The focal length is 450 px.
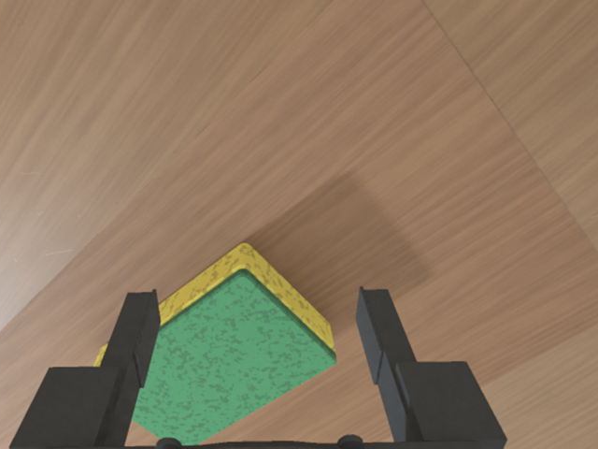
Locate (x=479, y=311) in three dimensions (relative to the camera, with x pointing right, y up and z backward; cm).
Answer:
(9.6, -4.6, -24.9)

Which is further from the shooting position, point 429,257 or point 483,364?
point 483,364

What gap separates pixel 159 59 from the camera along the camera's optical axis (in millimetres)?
174

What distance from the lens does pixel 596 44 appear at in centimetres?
18.6

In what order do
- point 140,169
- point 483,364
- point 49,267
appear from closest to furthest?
point 140,169
point 49,267
point 483,364

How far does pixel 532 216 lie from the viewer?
0.222 metres

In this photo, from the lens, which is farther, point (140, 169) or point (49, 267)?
point (49, 267)

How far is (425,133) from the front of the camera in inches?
7.78

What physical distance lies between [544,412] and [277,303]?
0.203m

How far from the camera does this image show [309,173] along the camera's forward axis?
20.2 centimetres

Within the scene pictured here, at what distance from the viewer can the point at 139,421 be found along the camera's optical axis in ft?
0.764

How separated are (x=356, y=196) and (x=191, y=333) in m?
0.099

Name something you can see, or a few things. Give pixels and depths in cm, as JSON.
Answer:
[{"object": "sponge", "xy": [229, 349], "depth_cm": 21.2}]

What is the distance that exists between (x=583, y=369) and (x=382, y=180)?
0.588ft

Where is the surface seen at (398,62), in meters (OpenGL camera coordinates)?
(0.039, 0.064, -0.182)

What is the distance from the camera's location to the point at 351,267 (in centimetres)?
22.9

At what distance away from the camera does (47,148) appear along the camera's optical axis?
187 mm

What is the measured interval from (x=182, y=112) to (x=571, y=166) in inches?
6.81
